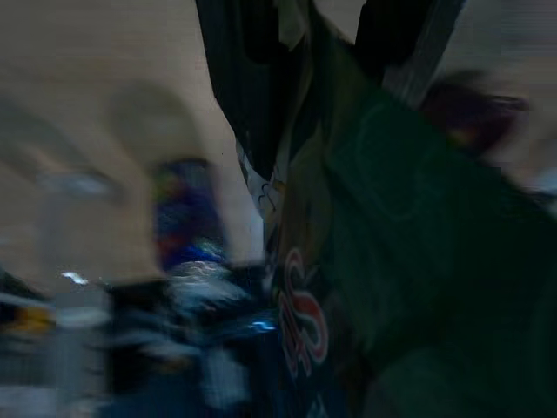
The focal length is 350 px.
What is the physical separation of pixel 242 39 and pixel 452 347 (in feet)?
0.206

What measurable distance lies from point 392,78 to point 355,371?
0.209 ft

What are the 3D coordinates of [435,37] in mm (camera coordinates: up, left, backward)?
(32, -29, -63)

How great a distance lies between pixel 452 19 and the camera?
0.197ft

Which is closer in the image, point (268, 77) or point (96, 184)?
point (268, 77)

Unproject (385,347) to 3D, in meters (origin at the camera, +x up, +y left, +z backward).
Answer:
(-0.025, -0.020, -0.066)

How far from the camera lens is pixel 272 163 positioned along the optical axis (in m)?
0.088

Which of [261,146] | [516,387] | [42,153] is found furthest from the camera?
[42,153]

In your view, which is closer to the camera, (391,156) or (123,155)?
(391,156)

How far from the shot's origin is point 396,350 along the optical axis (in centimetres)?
6.3

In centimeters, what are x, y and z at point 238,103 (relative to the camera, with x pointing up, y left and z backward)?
(2.3, 0.8, -7.0)

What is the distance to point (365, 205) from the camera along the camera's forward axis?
0.068 metres

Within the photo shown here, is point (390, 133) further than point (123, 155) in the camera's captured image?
No

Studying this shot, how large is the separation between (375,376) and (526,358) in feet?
0.091

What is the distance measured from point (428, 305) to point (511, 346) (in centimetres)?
1.3

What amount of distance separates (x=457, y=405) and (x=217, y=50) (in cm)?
7.3

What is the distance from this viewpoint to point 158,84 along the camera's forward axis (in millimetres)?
250

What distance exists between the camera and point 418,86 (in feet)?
0.230

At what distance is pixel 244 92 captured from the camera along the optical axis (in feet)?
0.222

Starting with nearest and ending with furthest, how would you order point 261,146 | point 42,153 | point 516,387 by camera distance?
point 516,387
point 261,146
point 42,153

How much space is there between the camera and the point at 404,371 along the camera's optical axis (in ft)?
0.201

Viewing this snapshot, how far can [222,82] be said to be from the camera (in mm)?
68

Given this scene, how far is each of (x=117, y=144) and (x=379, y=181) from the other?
0.278 m
